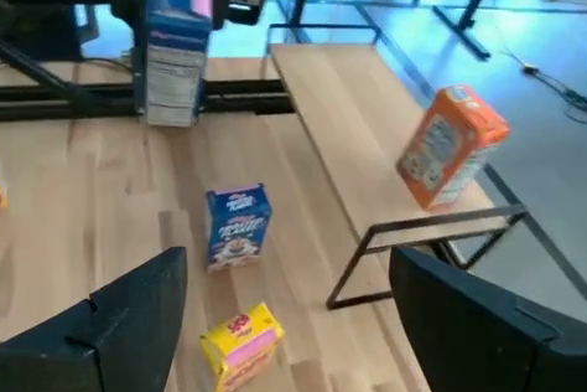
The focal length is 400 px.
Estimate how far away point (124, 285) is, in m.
0.081
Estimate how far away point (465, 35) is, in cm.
314.0
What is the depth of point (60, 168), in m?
0.622
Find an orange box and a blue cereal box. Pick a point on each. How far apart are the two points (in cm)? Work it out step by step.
Orange box: at (461, 132), depth ≈ 40.7 cm
Blue cereal box: at (240, 211), depth ≈ 46.6 cm
Difference in the image plane ≈ 24.1 cm
Depth difference = 46.6 − 40.7 = 5.9 cm
Total distance = √(difference in the image plane² + depth difference²) = √(24.1² + 5.9²) = 24.8 cm
